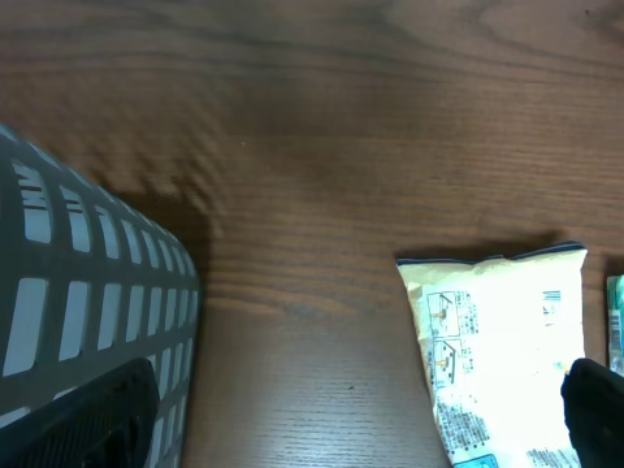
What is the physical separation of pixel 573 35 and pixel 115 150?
0.395 meters

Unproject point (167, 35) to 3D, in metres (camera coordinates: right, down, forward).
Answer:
(-0.122, -0.168, 0.371)

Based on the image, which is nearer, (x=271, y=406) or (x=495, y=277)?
(x=495, y=277)

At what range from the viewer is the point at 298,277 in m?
0.329

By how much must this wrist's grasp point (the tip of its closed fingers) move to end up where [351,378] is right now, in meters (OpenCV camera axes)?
(0.021, 0.075, 0.219)

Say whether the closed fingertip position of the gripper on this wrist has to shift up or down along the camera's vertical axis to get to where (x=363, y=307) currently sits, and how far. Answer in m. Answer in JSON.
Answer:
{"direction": "down", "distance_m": 0.022}

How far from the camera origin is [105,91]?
1.208 feet

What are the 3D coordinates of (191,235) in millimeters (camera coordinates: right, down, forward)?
(-93, 2, 342)

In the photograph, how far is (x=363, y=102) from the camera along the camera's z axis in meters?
0.345

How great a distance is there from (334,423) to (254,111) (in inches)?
9.94

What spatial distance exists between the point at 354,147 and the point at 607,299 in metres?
0.230

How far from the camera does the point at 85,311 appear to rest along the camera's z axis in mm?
164

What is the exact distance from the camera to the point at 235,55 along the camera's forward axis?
362 mm

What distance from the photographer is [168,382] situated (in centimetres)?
26.4

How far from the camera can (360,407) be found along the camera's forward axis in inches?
12.23

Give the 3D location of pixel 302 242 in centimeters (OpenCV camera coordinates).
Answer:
(-0.7, 0.7, 33.3)

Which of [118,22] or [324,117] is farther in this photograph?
[118,22]

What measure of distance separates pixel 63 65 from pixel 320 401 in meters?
0.347

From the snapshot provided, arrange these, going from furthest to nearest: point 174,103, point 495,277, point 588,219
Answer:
point 174,103
point 588,219
point 495,277

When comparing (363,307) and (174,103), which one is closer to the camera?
(363,307)

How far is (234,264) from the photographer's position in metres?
0.336

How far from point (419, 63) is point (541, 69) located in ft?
0.338

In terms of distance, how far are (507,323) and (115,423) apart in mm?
250

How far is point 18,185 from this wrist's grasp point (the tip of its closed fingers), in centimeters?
11.8

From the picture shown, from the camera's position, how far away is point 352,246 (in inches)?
12.93

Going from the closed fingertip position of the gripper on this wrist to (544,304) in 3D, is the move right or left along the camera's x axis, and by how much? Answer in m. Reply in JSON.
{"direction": "right", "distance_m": 0.147}

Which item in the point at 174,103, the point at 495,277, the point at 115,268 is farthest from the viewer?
the point at 174,103
